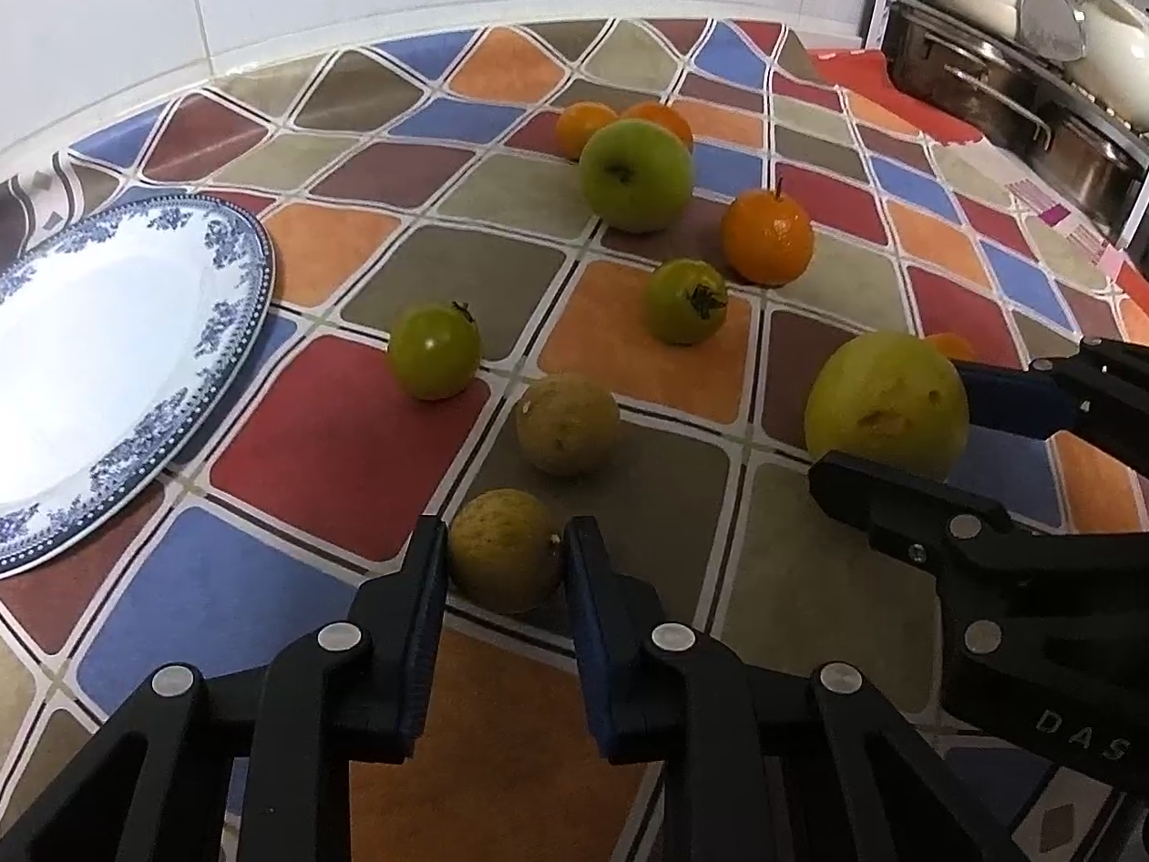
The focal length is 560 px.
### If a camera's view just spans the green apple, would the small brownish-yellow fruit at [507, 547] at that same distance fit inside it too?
yes

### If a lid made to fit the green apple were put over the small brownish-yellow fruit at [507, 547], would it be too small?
no

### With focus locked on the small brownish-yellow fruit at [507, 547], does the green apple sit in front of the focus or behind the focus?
behind the focus

